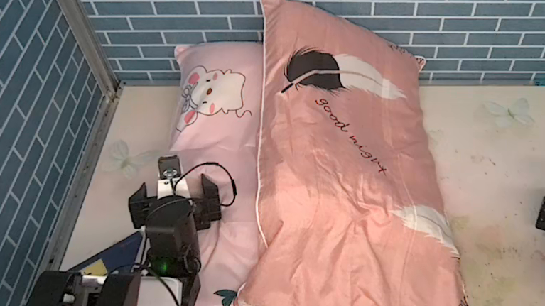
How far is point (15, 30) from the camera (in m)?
0.914
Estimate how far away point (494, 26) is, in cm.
115.4
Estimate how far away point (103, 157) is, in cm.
109.7
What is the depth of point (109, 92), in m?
1.258
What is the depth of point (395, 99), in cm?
109.7
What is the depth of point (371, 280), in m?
0.835
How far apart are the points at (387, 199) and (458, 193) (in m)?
0.243
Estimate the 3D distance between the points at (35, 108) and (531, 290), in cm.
95.7
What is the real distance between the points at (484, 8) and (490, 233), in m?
0.472
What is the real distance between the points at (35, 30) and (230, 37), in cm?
37.5
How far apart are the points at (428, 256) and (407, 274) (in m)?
0.049
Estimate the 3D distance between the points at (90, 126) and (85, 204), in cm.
23.9
